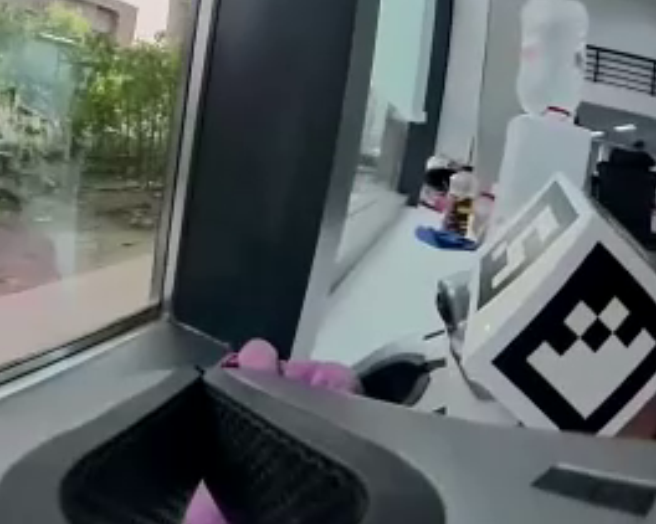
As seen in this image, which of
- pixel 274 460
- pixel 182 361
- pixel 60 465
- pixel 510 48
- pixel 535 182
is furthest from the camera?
pixel 510 48

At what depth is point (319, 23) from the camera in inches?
9.04

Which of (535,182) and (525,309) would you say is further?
(535,182)

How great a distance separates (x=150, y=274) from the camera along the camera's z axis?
302 mm

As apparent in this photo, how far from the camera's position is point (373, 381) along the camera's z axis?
0.219m

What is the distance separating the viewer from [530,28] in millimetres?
1331

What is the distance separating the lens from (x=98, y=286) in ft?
0.835

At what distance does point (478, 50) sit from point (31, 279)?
9.529ft

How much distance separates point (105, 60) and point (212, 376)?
22.0 cm

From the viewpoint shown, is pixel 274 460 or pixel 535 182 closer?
pixel 274 460

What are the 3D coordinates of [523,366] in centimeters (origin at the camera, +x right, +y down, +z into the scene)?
(5.9, 3.2, 11.7)

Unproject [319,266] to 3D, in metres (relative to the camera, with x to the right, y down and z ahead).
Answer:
(-0.006, 0.004, 0.286)

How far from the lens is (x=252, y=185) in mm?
270

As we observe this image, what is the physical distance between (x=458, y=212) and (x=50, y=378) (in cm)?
121.0

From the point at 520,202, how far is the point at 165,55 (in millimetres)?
1495

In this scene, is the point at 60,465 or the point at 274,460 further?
the point at 274,460

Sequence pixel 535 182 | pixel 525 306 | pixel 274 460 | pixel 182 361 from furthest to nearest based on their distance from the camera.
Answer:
pixel 535 182
pixel 182 361
pixel 525 306
pixel 274 460

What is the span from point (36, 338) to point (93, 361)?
0.044 meters

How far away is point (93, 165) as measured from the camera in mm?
214

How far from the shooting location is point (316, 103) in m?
0.243

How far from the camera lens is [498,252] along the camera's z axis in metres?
0.167

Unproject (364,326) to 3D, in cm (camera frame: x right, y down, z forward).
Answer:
(5.0, 8.7, 53.7)

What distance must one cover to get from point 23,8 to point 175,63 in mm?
134
